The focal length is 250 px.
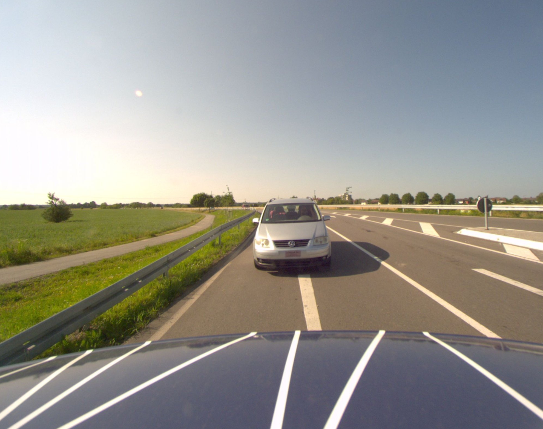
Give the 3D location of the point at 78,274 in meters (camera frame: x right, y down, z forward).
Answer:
(-6.63, 2.06, 9.63)

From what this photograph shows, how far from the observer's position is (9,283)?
351 inches

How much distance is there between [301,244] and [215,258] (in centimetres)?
377

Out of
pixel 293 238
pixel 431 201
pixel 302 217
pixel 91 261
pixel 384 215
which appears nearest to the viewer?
pixel 293 238

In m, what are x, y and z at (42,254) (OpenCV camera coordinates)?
(-10.89, 1.90, 13.44)

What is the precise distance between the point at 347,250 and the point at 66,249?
52.8 feet

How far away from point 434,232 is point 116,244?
20.5 meters

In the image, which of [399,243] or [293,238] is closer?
[293,238]

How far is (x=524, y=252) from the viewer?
244 inches

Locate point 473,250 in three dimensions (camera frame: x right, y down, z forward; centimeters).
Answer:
(606, 107, 686)

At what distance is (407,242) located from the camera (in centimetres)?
859

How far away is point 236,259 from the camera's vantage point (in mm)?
7658

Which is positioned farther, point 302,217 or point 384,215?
point 384,215

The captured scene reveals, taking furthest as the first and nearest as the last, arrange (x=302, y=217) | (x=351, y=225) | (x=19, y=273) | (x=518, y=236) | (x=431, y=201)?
(x=431, y=201) > (x=351, y=225) > (x=19, y=273) > (x=518, y=236) > (x=302, y=217)

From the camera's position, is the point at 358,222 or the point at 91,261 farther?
the point at 358,222

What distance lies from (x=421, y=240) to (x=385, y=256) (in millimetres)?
3247

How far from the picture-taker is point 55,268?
36.8 ft

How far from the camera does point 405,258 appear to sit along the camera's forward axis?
649 cm

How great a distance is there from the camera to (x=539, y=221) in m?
12.2

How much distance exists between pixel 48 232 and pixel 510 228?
37.1 m

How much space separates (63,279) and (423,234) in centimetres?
1332

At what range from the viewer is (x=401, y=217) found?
1801cm

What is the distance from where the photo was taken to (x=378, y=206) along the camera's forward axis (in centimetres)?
2681
